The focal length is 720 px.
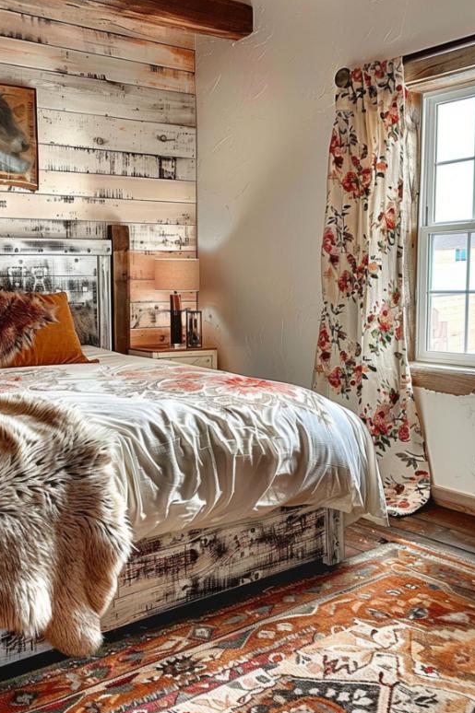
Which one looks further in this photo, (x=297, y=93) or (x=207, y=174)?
(x=207, y=174)

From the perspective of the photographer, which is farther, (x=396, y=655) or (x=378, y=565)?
(x=378, y=565)

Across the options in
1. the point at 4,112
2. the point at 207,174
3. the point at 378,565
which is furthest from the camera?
the point at 207,174

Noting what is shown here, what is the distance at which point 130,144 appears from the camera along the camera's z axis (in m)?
4.61

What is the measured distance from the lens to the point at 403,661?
205 cm

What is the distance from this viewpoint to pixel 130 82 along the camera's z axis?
4.58 m

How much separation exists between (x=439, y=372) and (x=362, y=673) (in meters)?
1.82

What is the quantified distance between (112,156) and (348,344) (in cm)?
200

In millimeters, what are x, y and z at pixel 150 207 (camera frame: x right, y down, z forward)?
(-576, -989, 4745)

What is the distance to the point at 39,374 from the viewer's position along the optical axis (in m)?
3.12

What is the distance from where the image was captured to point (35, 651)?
6.62 feet

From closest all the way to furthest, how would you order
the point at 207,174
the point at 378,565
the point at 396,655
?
the point at 396,655, the point at 378,565, the point at 207,174

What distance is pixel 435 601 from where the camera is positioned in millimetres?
2449

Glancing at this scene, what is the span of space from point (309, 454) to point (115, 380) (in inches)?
34.0

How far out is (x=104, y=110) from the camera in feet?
14.7

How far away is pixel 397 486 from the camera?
141 inches

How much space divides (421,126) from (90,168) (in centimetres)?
204

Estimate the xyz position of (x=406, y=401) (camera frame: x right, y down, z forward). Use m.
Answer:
(0.83, 0.22, 3.54)

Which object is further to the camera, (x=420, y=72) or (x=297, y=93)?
(x=297, y=93)

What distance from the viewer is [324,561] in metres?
2.75

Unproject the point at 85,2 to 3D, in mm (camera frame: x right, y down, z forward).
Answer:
(-806, -1878, 3777)

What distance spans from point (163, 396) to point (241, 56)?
9.49ft

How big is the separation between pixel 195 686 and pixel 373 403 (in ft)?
6.40
